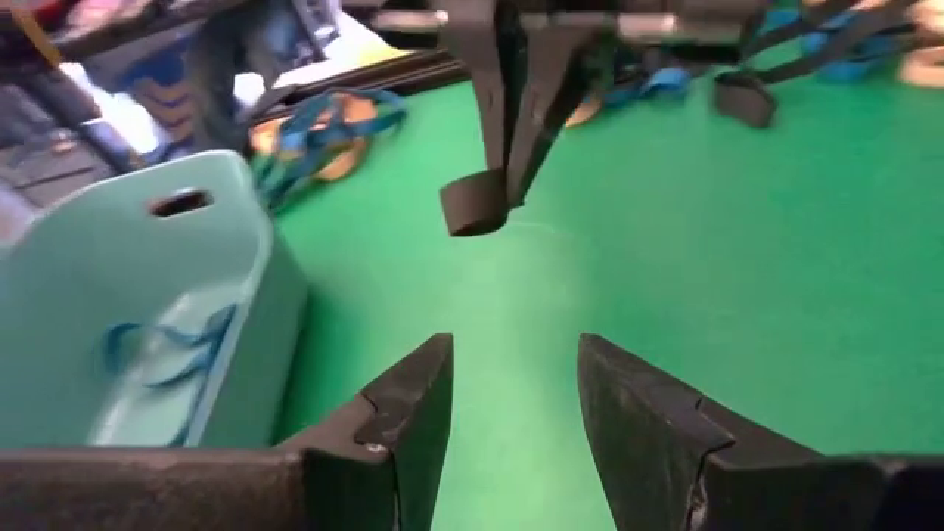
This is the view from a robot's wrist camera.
Compared with the jaws, is the teal basket at <155, 251> on the left or the right?
(A) left (B) right

(A)

How far forward must the end effector still travel before its fingertips come level with the teal basket at <155, 251>?
(A) 17 inches (B) 26 inches (C) 11 inches

(C)

